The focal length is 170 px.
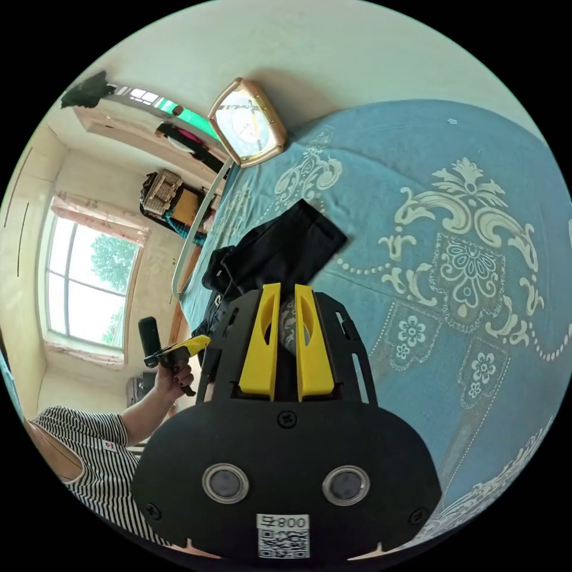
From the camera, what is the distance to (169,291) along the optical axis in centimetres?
238.0

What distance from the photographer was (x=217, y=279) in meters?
0.43

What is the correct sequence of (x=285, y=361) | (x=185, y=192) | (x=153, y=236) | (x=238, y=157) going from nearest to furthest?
(x=285, y=361) < (x=238, y=157) < (x=185, y=192) < (x=153, y=236)

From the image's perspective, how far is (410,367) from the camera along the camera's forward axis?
0.15 meters

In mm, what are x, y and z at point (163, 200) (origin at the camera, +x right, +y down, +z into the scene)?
(-1307, -934, 1302)

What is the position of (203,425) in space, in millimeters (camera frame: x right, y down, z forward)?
(-28, 44, 39)

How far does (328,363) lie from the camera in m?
0.07

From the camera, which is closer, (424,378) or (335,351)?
(335,351)

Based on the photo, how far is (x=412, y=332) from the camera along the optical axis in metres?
0.16

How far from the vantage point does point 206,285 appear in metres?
0.45

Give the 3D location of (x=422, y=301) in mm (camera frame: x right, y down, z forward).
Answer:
(162, 14, 164)

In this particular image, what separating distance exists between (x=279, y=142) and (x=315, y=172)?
26.0 centimetres

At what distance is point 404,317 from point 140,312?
128.01 inches

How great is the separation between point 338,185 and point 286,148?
1.159ft

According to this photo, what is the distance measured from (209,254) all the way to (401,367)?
74.2 cm

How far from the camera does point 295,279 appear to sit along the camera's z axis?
30.6cm

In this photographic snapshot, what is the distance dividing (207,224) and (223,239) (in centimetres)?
139.5

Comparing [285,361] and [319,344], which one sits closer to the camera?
[319,344]

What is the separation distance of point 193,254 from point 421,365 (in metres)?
2.90

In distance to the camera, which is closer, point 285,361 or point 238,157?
point 285,361

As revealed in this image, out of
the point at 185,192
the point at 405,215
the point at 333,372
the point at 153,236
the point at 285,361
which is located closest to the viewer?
the point at 333,372

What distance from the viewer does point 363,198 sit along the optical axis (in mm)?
248

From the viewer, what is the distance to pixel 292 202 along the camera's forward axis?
0.38 meters
